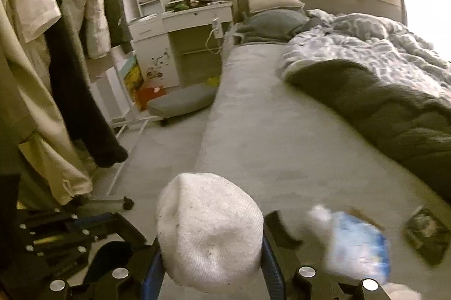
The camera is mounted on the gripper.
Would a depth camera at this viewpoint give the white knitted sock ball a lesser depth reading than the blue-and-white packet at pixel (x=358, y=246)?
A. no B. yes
B
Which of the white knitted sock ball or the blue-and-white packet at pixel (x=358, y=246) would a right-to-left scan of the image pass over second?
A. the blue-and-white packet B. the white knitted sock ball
B
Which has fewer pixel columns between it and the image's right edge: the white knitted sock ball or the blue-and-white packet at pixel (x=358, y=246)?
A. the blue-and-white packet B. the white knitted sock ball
A
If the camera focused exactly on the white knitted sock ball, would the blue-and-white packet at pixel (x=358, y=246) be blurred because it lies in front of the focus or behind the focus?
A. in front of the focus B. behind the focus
B
